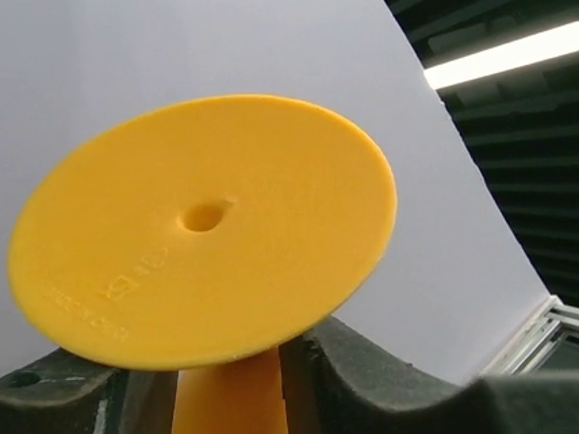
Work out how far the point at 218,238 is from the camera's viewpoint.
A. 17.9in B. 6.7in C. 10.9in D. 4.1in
D. 4.1in

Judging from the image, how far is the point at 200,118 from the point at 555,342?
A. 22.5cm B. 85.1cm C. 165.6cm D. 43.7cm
B. 85.1cm

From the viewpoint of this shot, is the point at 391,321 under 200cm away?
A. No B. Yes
B. Yes

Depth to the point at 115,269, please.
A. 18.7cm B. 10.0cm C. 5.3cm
B. 10.0cm

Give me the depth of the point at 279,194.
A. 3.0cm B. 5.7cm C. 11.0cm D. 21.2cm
C. 11.0cm

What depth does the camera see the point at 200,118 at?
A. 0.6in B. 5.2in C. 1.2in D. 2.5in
B. 5.2in

